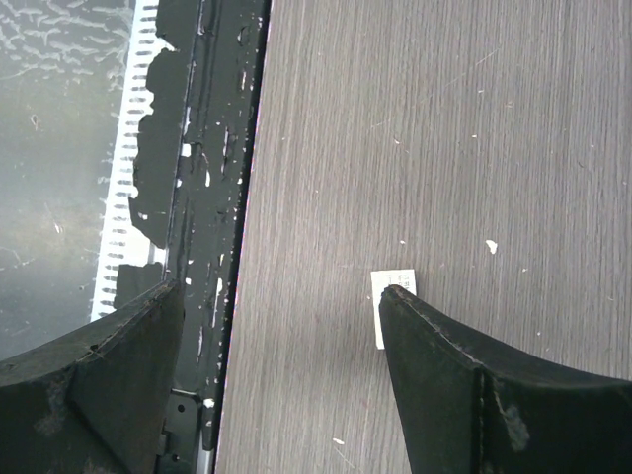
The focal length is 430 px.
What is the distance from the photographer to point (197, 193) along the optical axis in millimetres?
361

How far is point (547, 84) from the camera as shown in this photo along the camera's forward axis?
320mm

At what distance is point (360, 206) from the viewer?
336mm

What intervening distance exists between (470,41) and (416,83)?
0.05m

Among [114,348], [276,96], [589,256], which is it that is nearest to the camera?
[114,348]

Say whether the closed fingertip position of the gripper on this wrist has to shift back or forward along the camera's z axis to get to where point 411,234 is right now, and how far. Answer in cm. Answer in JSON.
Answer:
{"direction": "forward", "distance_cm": 17.9}

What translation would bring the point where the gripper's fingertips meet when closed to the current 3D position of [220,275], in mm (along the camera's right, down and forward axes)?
(-67, 12, 202)

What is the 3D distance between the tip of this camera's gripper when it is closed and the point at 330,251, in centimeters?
19.0

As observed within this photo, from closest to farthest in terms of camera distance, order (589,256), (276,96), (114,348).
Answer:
(114,348), (589,256), (276,96)

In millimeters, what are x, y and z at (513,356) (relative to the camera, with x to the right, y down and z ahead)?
(39, 24, 86)

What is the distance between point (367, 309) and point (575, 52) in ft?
0.78

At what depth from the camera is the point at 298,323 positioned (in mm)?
336

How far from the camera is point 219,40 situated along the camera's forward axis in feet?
1.22

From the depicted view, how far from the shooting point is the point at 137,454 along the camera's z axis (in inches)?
4.05

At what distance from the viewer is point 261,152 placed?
0.35 meters

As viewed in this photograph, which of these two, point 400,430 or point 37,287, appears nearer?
point 400,430

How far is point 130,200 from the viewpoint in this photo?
36.9 cm

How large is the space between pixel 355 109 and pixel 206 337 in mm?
222

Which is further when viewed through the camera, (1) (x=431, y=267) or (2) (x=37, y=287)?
(2) (x=37, y=287)

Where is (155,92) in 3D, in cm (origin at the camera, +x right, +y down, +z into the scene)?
(-14.4, -13.0, 37.4)

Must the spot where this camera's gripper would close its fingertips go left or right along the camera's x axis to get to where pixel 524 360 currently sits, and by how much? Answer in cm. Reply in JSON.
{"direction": "right", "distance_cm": 5.3}

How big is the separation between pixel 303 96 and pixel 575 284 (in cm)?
24.6

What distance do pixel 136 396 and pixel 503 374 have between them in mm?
81

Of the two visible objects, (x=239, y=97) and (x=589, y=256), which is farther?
(x=239, y=97)

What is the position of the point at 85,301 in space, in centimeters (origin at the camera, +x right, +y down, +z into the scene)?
(-20.8, 5.8, 37.0)

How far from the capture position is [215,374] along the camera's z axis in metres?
0.34

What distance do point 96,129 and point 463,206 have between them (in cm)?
32.7
